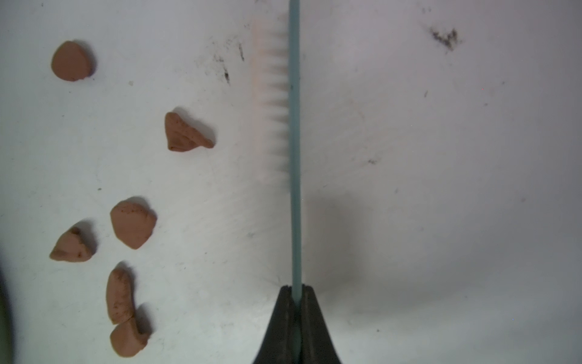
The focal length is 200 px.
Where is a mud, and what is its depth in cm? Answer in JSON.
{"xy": [132, 223], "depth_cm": 11.8}
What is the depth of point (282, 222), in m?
0.10
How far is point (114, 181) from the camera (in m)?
0.12
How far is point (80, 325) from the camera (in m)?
0.13
